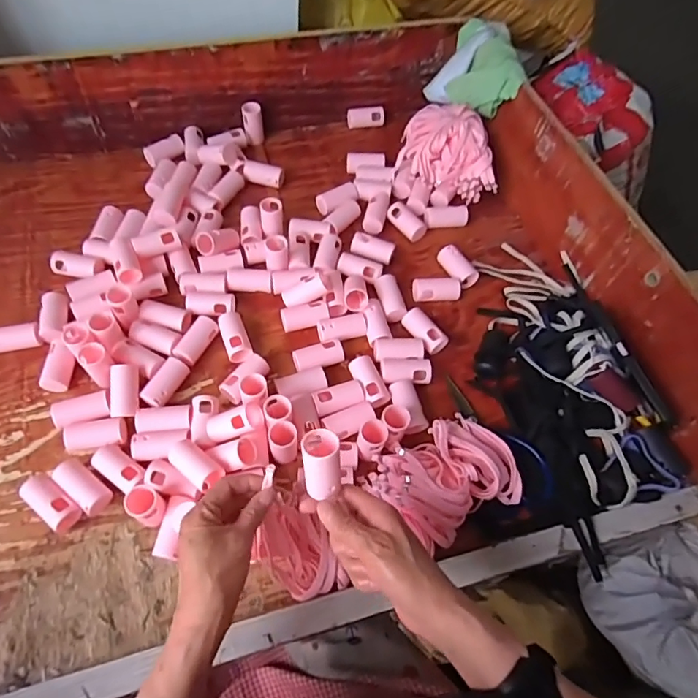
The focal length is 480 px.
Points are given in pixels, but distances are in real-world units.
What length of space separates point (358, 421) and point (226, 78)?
1.974ft

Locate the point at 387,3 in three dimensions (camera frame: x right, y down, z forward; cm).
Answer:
(8.0, -73.7, 104.3)

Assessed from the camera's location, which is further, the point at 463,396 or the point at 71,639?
the point at 463,396

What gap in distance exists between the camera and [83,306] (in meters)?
0.624

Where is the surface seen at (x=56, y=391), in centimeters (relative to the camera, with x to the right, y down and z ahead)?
(-36.3, 5.3, 57.5)

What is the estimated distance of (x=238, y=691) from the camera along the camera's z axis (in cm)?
50.3

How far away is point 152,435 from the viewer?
53.9cm

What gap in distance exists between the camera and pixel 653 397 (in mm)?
553

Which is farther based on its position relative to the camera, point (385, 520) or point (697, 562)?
point (697, 562)

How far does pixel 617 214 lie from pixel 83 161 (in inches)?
32.60

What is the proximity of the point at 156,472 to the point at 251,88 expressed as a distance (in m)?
0.643

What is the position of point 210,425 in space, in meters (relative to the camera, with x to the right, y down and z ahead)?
(-0.160, 0.089, 0.543)

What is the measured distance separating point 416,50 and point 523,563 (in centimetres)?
81.5

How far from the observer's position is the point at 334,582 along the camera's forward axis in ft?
1.576

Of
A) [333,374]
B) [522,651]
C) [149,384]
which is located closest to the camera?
[522,651]

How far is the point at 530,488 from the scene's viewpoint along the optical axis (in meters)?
0.556

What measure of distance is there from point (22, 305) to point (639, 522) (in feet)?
2.700

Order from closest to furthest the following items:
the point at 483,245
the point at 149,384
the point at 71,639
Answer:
the point at 71,639
the point at 149,384
the point at 483,245

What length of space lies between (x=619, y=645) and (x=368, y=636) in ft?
1.904

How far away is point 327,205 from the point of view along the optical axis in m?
0.767

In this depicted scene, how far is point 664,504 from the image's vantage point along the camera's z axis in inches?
21.82

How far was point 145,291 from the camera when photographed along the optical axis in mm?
641

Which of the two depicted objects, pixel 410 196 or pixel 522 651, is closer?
pixel 522 651
